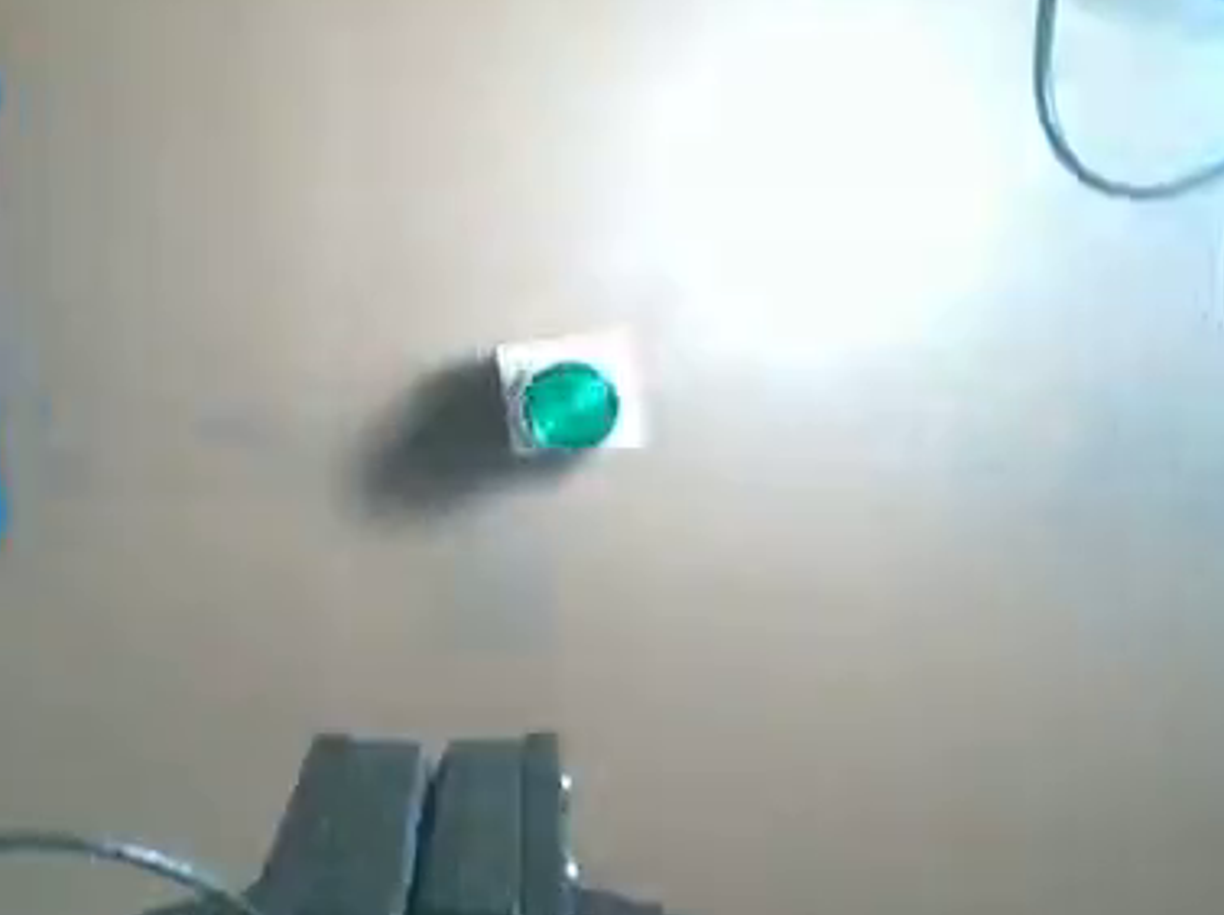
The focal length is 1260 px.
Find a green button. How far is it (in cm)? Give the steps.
Pixel: (566, 403)
Opposite edges: (521, 407), (618, 407)
Size in pixels = 618 − 521 = 97 px
Actual size ≈ 2.4 cm
Distance = focal length × actual size / size in pixels = 1260 × 2.4 / 97 = 31.2 cm
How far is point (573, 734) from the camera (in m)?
0.400
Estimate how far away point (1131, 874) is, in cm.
39.9
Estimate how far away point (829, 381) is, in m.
0.386
